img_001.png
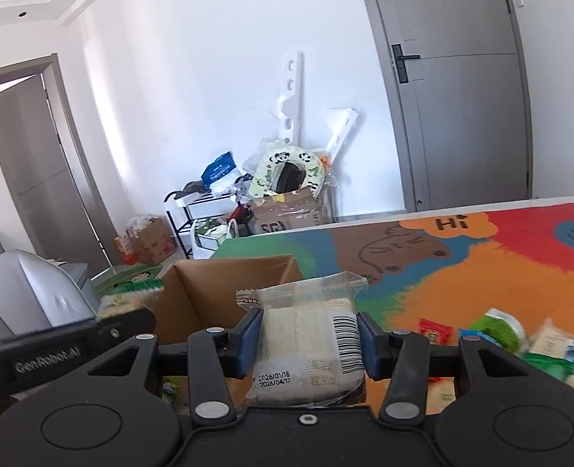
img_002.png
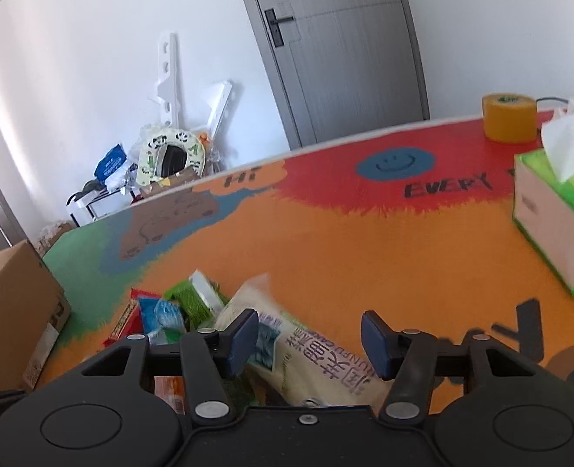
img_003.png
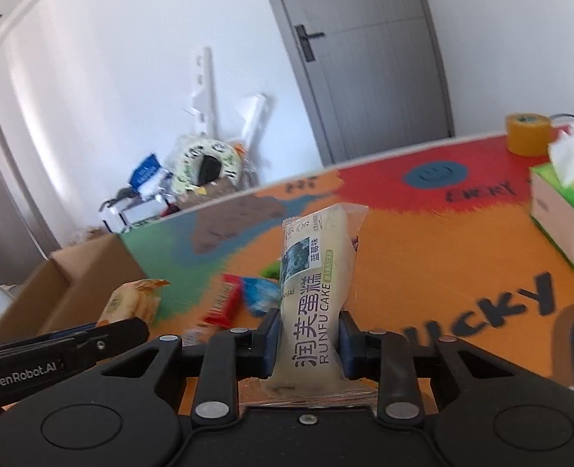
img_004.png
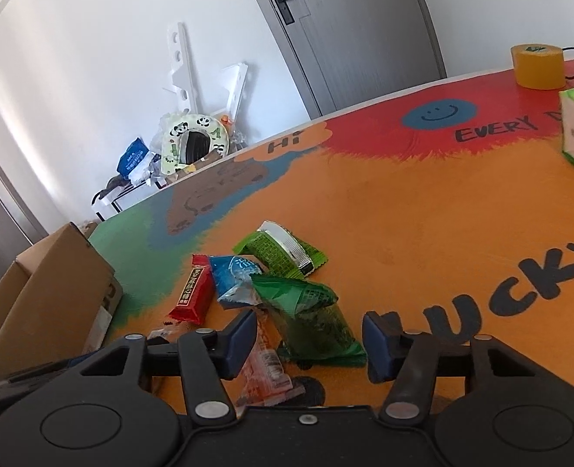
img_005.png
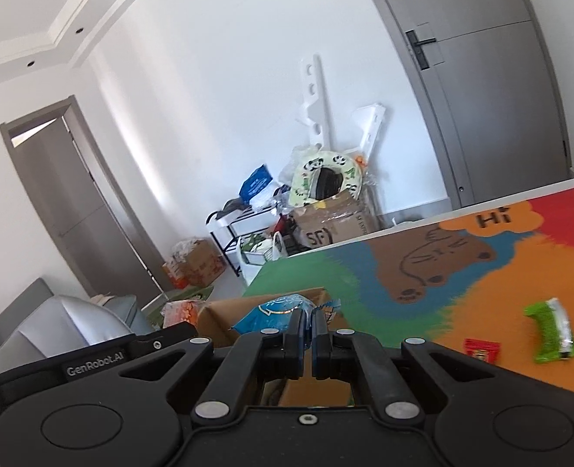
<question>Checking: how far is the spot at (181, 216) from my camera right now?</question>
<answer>It's 8.6 feet away.</answer>
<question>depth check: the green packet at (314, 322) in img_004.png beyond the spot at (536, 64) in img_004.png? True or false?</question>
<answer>false</answer>
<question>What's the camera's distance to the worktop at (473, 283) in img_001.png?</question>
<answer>1.1 feet.</answer>
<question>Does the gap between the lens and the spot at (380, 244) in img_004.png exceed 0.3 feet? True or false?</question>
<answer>true</answer>
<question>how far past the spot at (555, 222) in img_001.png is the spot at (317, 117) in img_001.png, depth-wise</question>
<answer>The spot at (317, 117) in img_001.png is 4.7 feet farther back.</answer>
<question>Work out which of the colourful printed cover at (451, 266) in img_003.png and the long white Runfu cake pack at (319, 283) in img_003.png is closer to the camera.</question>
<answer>The long white Runfu cake pack is in front.</answer>
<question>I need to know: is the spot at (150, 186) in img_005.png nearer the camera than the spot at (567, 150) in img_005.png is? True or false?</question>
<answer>false</answer>
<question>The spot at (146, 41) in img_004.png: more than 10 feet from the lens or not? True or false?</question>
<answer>false</answer>
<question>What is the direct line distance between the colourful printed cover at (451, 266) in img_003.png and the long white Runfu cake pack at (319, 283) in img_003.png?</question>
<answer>I get 0.6 feet.</answer>
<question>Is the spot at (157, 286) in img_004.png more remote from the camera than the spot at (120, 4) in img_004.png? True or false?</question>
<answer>false</answer>
